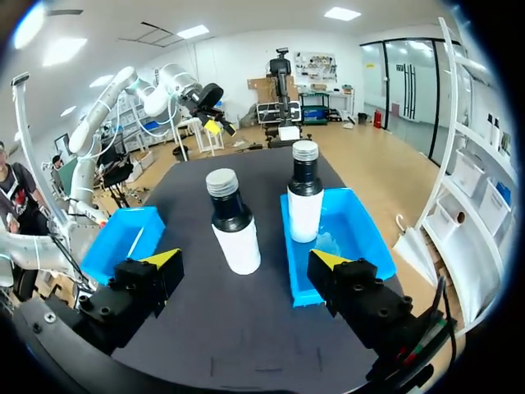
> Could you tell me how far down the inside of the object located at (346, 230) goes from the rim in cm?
6.8
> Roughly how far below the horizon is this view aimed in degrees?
37
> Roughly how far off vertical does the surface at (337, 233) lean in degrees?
88
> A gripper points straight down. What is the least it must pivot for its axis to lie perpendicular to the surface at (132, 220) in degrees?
83
